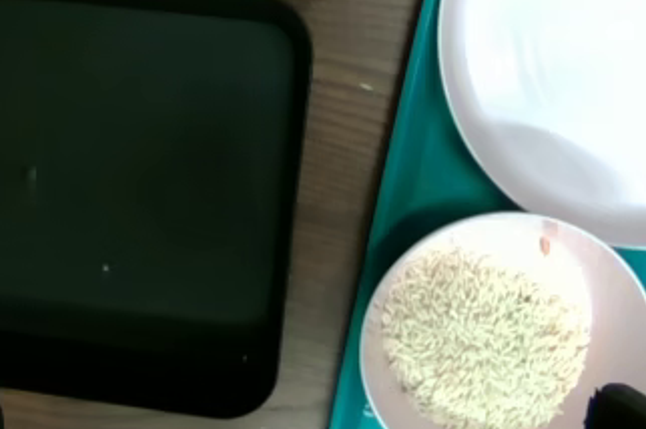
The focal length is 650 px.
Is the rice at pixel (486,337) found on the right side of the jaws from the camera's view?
Yes
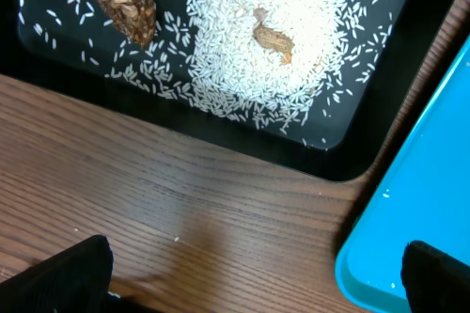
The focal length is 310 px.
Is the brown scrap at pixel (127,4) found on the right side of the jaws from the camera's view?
No
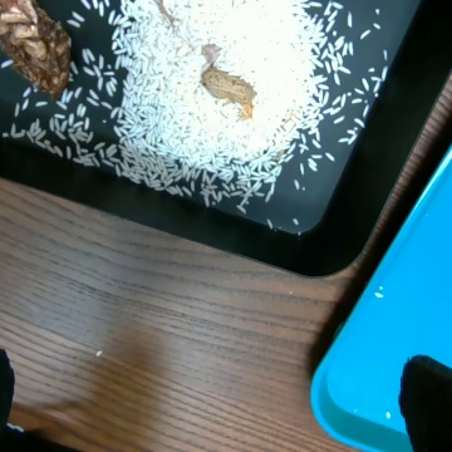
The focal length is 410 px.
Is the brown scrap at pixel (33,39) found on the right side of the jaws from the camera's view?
No
